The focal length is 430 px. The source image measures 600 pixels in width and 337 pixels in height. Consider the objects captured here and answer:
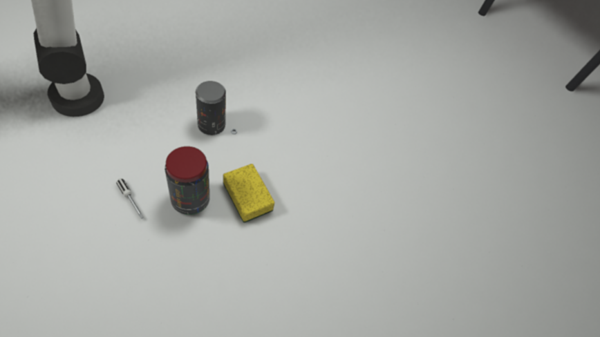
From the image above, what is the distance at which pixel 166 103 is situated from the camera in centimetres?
105.3

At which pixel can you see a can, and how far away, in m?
(211, 107), 0.934 m

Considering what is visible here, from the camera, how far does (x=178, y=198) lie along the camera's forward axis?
842 mm

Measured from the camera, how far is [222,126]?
1010 mm

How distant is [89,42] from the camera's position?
1.12 metres

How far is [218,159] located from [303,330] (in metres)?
0.42

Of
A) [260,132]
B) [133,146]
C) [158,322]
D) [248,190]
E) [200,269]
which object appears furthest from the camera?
[260,132]

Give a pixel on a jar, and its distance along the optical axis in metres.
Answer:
[188,179], 0.788 metres

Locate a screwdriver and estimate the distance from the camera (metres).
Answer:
(128, 194), 0.891 metres

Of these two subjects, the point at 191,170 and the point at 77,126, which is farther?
the point at 77,126

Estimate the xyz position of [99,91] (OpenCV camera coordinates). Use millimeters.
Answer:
(-467, -179, 999)

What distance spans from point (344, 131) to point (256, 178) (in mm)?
286

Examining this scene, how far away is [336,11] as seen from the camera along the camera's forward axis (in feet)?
4.46

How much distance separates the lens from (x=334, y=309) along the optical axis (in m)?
0.84

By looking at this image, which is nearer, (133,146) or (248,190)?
(248,190)

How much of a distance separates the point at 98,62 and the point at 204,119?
358 millimetres

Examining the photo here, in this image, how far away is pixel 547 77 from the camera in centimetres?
133.9

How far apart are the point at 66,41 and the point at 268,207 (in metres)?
0.52

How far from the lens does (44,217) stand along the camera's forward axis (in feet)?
2.79

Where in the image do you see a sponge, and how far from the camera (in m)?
(248, 193), 0.910 m

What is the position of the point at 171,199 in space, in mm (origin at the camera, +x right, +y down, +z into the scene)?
(-261, 64, 874)
